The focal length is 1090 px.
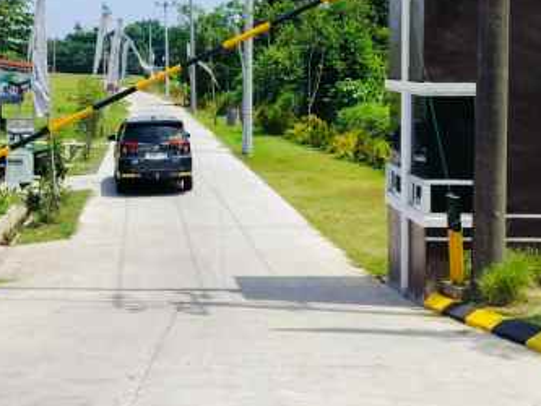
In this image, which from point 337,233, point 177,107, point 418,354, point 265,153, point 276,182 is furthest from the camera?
point 177,107

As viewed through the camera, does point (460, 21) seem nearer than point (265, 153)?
Yes

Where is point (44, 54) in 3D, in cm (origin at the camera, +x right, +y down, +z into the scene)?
(-418, -274, 1975)

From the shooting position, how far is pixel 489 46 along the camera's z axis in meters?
10.8

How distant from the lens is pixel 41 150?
2261 centimetres

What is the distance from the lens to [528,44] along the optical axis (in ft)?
40.0

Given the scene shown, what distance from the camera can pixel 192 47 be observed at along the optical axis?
68.6m

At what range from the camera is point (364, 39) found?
43.8 meters

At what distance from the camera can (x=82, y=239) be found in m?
17.1

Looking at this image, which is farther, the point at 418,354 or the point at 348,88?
the point at 348,88

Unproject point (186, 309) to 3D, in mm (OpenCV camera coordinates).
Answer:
(-850, 1058, 11015)

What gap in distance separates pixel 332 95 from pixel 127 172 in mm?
21014

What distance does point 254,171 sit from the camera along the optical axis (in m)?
29.7

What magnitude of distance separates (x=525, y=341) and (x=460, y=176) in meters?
3.43

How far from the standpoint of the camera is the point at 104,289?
12495 mm

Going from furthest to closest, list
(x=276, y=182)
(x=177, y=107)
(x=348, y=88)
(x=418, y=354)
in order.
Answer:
(x=177, y=107) → (x=348, y=88) → (x=276, y=182) → (x=418, y=354)

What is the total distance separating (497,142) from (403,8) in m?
2.46

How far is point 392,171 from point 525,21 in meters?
2.46

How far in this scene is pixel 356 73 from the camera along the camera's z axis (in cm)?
4403

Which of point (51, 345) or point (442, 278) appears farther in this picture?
point (442, 278)

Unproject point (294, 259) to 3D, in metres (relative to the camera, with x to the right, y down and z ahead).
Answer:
(0.33, 0.77, 15.39)

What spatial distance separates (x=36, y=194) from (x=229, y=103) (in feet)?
120

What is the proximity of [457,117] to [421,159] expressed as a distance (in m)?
0.62
